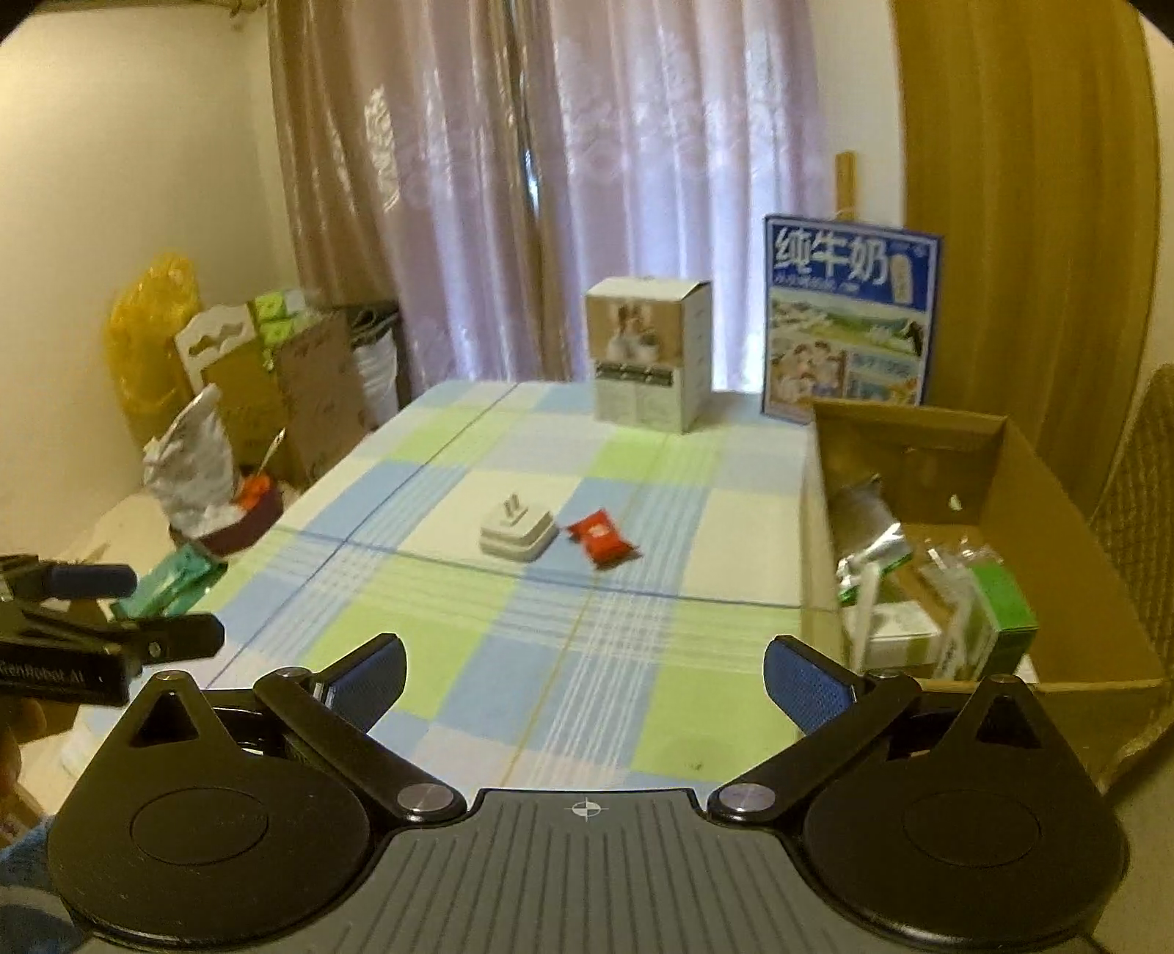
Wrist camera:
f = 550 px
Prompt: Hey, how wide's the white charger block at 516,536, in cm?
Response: 6.5 cm

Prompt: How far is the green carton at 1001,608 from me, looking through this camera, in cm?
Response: 24.4 cm

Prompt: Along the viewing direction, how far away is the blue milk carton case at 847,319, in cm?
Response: 58.5 cm

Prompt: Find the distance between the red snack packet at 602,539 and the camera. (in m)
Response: 0.503 m

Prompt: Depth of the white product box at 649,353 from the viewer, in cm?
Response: 65.8 cm

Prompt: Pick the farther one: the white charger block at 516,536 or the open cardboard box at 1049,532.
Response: the white charger block

